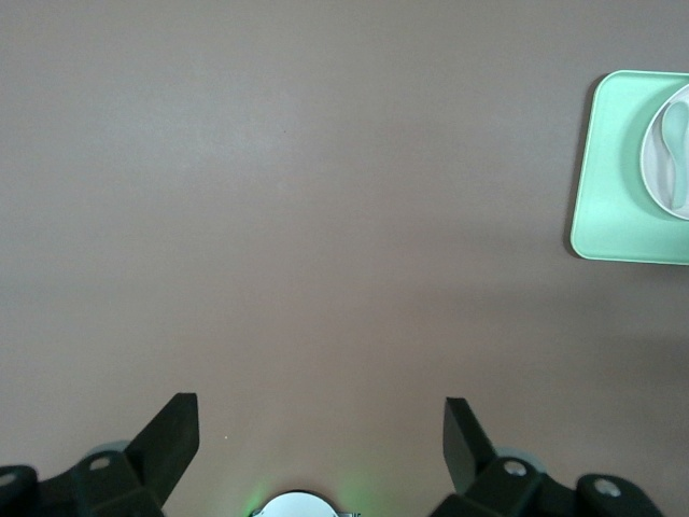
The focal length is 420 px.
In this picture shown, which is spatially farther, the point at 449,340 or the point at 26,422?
the point at 26,422

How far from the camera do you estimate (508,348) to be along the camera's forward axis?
26.00 inches

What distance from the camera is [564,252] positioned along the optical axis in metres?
0.627

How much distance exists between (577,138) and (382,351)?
1.403 feet

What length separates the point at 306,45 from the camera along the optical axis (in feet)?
1.897

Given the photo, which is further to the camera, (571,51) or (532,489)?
(571,51)

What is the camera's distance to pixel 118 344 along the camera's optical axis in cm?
68.1

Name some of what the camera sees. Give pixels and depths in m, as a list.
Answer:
- tray [614, 215]: 0.607 m

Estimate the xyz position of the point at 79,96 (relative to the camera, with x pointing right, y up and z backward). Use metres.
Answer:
(-0.391, 0.242, -0.601)

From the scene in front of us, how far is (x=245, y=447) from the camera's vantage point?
0.715 m

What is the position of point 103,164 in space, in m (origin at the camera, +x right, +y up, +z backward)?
(-0.366, 0.148, -0.621)

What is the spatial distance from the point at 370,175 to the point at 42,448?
739 mm

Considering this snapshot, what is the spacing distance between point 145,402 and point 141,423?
4.3 cm

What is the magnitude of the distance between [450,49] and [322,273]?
1.205 feet

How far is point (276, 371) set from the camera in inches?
26.88

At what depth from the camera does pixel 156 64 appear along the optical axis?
0.589 meters

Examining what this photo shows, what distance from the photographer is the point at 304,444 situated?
71.0 cm

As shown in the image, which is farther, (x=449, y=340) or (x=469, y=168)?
(x=449, y=340)
